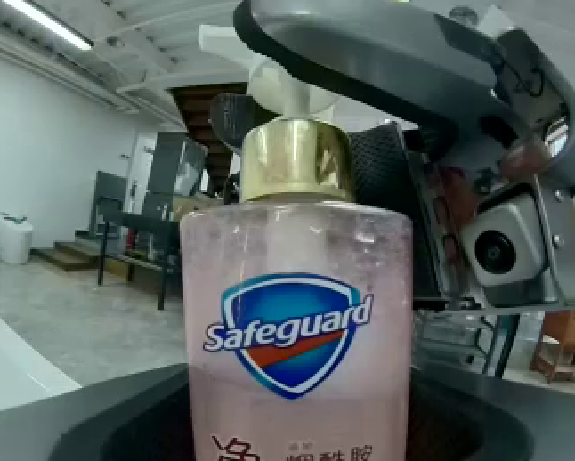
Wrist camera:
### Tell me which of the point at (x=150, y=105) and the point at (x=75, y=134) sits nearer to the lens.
The point at (x=75, y=134)

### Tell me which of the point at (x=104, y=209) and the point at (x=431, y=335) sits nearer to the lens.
The point at (x=431, y=335)

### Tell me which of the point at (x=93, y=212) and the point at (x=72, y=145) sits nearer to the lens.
The point at (x=72, y=145)

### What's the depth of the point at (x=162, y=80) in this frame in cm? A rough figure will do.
303 centimetres

